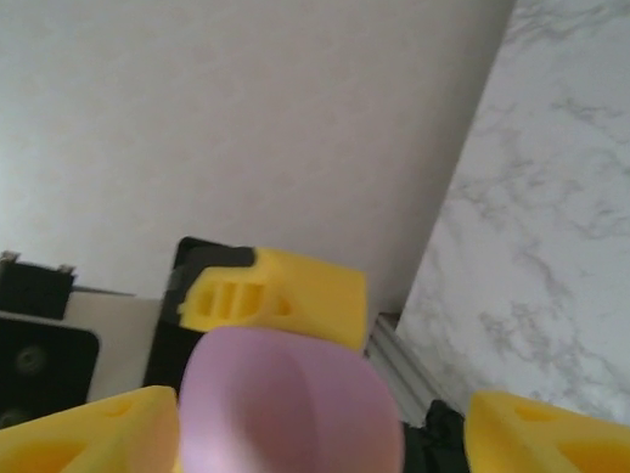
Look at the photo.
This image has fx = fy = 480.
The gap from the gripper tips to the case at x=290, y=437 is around 0.01 m.
